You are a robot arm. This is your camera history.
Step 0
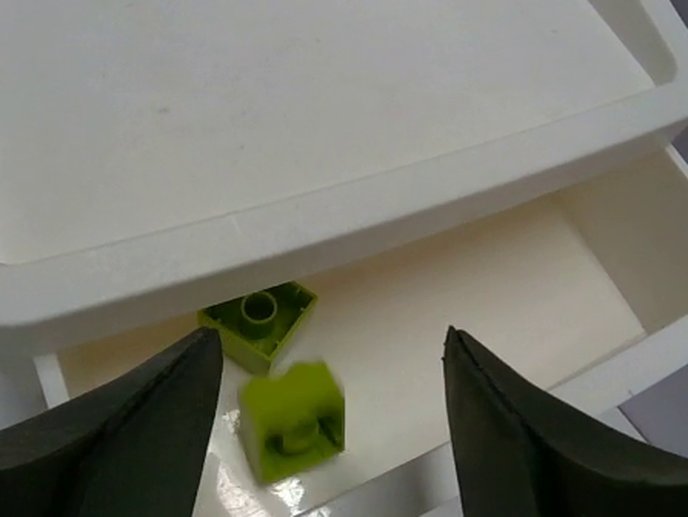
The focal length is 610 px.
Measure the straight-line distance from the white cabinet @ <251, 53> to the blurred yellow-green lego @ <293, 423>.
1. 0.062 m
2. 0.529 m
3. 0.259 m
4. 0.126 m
4. 0.126 m
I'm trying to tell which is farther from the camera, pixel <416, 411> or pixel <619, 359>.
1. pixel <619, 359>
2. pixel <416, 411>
2. pixel <416, 411>
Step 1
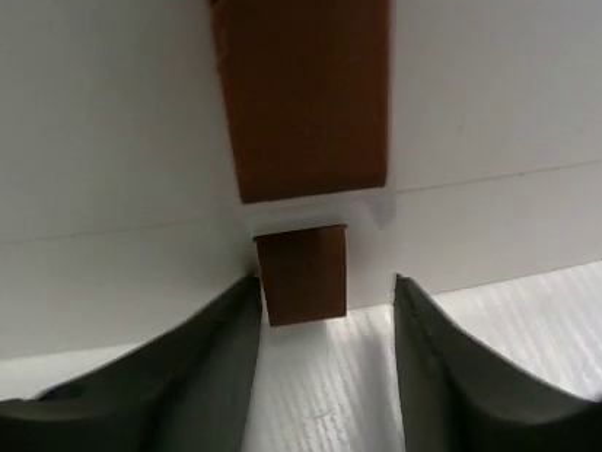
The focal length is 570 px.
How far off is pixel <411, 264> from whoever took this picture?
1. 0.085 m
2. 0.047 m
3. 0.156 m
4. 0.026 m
3. 0.156 m
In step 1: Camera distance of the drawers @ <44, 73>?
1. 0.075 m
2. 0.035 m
1. 0.075 m
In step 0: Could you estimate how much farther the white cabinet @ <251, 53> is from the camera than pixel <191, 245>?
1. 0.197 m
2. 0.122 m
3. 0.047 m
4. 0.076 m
3. 0.047 m
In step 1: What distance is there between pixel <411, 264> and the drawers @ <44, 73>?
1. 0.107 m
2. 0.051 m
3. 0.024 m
1. 0.107 m
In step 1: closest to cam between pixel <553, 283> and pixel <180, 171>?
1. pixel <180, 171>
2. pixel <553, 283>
1. pixel <180, 171>
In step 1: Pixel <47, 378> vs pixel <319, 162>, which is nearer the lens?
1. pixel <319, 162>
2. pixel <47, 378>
1. pixel <319, 162>
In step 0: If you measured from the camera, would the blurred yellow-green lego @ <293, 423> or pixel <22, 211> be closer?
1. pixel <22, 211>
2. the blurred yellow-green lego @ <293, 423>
1. pixel <22, 211>
